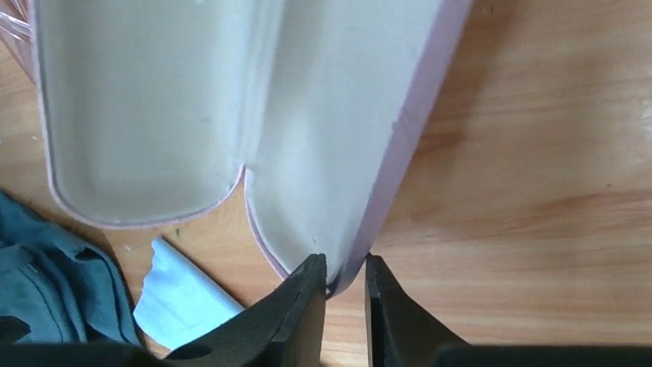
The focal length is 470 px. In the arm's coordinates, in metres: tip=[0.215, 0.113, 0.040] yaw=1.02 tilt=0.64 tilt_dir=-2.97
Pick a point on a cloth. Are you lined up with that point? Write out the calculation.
Cloth: pixel (186, 305)
Spot straight below the gripper: (346, 265)
Error right in the image ~ -0.105 m
Error up in the image ~ -0.064 m
Image right, in the arm's axes = (cos(yaw), sin(yaw)) = (cos(1.02), sin(1.02)) = (0.523, 0.852)
Image up, in the arm's axes = (-sin(yaw), cos(yaw)) = (-0.852, 0.523)
Move = error right * image right + error up * image up = -0.105 * (0.523, 0.852) + (-0.064) * (-0.852, 0.523) = (0.000, -0.123) m
Goal = tip + move = (0.215, 0.113) + (0.000, -0.123) = (0.215, -0.010) m
Distance to move = sqrt(0.000**2 + (-0.123)**2) = 0.123 m
Lined up (within 0.02 m)? 0.123 >= 0.02, so no
